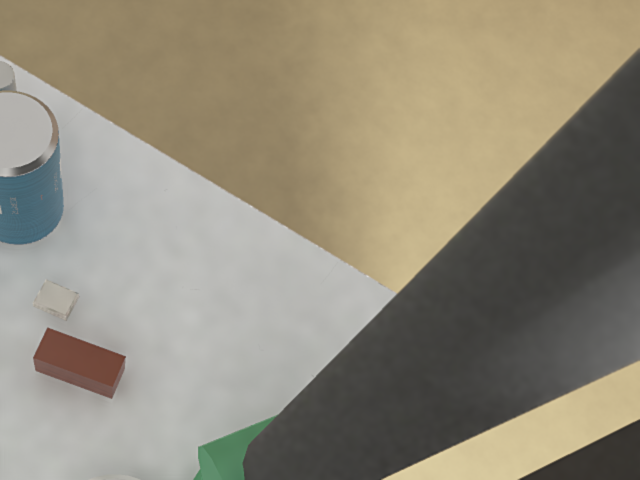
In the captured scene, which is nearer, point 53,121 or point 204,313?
point 53,121

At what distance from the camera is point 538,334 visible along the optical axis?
219 mm

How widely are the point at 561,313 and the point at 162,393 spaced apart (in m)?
0.567

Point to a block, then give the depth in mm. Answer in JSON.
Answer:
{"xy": [79, 363], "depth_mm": 703}

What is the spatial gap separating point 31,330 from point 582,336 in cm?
59.6

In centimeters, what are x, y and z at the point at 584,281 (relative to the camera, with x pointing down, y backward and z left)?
(0.8, -19.3, -5.1)

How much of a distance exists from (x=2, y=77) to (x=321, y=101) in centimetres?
119.8

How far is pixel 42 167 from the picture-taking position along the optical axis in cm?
66.9

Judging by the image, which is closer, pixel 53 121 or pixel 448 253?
pixel 448 253

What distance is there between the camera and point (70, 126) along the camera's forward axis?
2.667ft

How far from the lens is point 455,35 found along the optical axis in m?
2.030

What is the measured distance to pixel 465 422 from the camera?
0.289 m

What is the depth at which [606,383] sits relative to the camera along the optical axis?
1.780 metres

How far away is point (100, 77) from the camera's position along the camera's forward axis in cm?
182.4

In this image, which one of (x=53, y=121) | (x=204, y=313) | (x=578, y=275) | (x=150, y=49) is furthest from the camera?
(x=150, y=49)

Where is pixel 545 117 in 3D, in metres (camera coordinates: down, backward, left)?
(-0.245, -1.992, -0.450)

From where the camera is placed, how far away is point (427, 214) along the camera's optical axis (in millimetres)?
1847

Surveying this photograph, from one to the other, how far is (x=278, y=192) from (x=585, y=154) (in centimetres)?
162.7
